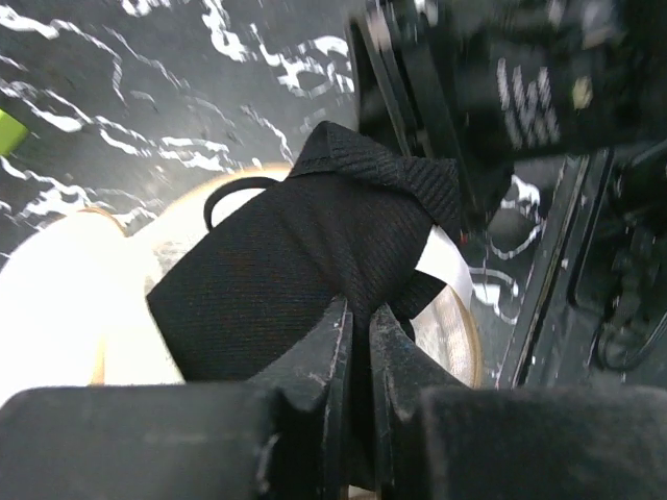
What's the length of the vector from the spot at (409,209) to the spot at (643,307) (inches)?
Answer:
The segment joining the spot at (409,209) and the spot at (643,307) has a length of 10.1 inches.
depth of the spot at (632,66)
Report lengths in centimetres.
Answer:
The range from the camera to the spot at (632,66) is 12.5 centimetres.
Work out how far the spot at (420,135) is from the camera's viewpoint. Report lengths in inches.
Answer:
Relative to the camera, the spot at (420,135) sits at a depth of 6.6 inches.
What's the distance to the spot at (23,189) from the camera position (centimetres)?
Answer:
The spot at (23,189) is at a depth of 30.8 centimetres.
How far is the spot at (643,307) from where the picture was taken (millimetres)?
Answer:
The distance between the lens and the spot at (643,307) is 298 millimetres.
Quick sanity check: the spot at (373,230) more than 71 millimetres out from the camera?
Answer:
yes
